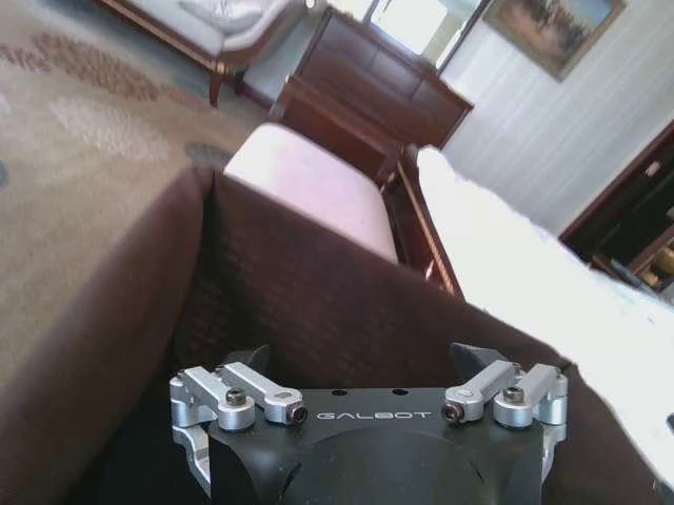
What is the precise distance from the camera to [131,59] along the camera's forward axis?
2.318 metres

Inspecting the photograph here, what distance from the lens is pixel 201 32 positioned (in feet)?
7.440

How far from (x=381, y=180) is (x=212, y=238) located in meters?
1.260

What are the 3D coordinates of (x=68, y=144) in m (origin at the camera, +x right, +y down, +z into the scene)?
(-0.900, -0.378, 1.373)

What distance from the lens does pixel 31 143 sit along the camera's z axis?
4.154 ft

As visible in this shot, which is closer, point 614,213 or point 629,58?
point 629,58

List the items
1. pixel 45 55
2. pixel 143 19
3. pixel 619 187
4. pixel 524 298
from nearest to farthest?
pixel 524 298 < pixel 45 55 < pixel 143 19 < pixel 619 187

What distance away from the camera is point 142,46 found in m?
2.590

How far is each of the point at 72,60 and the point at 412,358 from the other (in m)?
2.221

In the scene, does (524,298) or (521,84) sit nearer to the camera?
(524,298)

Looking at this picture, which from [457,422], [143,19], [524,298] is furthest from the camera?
[143,19]

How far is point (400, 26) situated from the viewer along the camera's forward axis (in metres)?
2.869

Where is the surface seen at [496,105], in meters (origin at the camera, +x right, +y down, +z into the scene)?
(1.213, -1.172, 3.174)

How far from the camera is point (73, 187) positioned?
4.016 feet

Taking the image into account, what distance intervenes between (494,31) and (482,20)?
117 mm

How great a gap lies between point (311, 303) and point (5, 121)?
1.472 meters

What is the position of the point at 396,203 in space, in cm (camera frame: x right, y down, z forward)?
(18.5, -17.4, 133.2)

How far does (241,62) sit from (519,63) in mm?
2028

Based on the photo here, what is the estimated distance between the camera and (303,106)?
4.544ft

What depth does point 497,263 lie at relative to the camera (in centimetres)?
73.9

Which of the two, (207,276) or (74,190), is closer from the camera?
(207,276)

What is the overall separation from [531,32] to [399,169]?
227.5 centimetres

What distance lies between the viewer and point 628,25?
291.0 cm
